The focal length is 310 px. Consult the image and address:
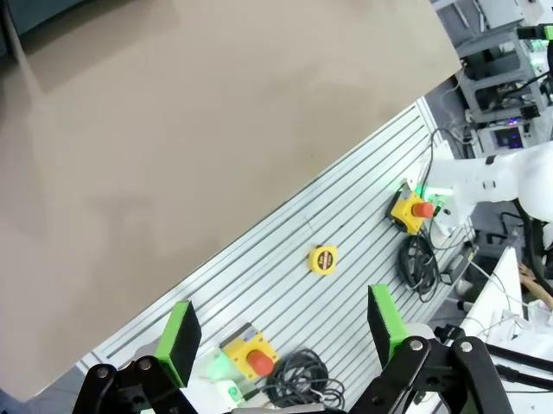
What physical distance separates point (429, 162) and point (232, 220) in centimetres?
63.0

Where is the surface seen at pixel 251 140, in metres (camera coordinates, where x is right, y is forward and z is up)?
(-0.038, 0.431, 0.100)

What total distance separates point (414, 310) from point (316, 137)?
0.590 meters

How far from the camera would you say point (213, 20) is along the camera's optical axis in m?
0.397

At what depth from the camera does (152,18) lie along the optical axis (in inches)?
14.03

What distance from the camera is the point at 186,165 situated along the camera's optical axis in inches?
15.33

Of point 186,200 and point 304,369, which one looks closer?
point 186,200

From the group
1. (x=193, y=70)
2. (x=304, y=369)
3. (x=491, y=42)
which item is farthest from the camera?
(x=491, y=42)

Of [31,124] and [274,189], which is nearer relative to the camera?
[31,124]

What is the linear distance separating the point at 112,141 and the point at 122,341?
349 millimetres

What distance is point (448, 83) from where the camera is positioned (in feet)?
7.022

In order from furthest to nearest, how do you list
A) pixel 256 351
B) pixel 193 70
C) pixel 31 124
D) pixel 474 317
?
1. pixel 474 317
2. pixel 256 351
3. pixel 193 70
4. pixel 31 124

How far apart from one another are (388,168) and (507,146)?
2.281 m

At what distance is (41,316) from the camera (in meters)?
0.300

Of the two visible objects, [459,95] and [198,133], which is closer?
[198,133]

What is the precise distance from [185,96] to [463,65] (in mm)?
2569

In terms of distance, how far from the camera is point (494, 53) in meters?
2.000

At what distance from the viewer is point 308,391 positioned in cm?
61.7

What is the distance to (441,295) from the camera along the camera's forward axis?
2.727ft

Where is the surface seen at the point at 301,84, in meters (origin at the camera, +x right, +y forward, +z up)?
(0.034, 0.465, 0.201)

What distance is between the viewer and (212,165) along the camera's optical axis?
0.405 metres

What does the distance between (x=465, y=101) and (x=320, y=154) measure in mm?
2478

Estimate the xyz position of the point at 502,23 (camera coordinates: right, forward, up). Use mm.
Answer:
(2484, 2380, 2097)
